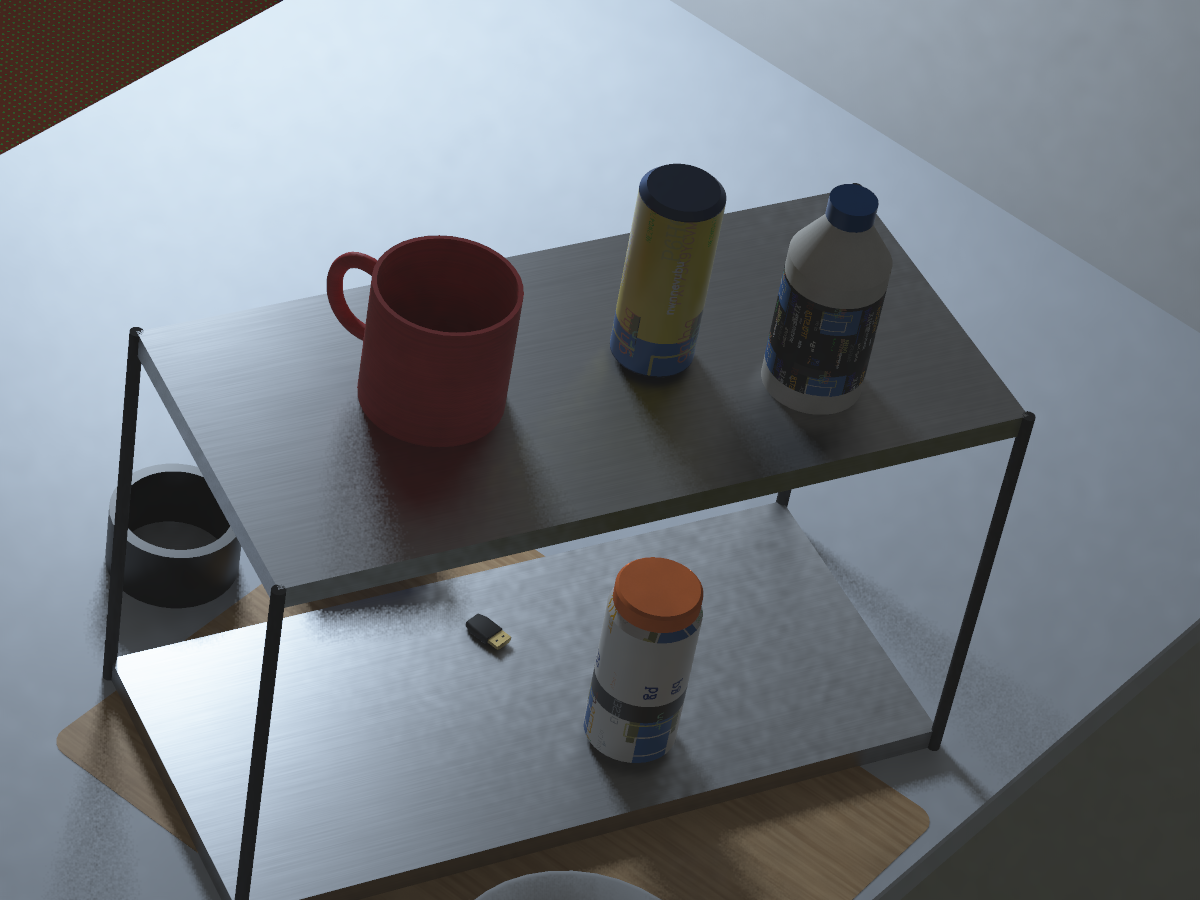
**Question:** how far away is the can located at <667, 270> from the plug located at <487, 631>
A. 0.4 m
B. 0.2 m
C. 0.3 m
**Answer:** A

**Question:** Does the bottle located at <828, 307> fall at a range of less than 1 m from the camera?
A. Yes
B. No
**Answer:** B

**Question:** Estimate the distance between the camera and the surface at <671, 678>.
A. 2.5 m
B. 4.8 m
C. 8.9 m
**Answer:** A

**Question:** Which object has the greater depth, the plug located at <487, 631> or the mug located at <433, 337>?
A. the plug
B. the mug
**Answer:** A

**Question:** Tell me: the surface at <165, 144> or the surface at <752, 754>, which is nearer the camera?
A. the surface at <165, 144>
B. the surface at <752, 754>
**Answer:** B

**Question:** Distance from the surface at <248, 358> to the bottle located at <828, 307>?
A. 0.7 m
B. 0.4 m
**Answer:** B

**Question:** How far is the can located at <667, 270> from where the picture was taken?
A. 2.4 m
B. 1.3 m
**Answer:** A

